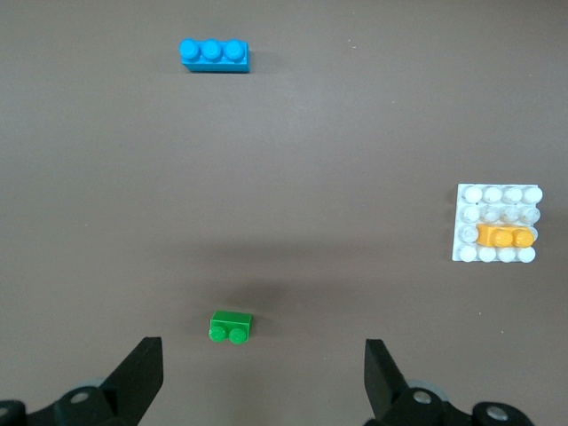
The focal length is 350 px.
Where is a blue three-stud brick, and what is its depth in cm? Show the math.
Pixel: (211, 55)
Edges: (181, 55), (248, 56)
Size in pixels = sqrt((248 - 181)**2 + (56 - 55)**2) = 67 px
True size ~ 9.4 cm
Distance = focal length * true size / size in pixels = 350 * 9.4 / 67 = 49.1 cm
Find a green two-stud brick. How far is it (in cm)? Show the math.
Pixel: (227, 324)
Edges: (210, 325), (249, 329)
Size in pixels = sqrt((249 - 210)**2 + (329 - 325)**2) = 39 px
True size ~ 6.1 cm
Distance = focal length * true size / size in pixels = 350 * 6.1 / 39 = 54.7 cm
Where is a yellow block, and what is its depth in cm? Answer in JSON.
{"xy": [493, 235], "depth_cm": 51.8}
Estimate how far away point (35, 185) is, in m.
0.551
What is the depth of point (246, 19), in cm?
51.6
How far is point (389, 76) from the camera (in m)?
0.526
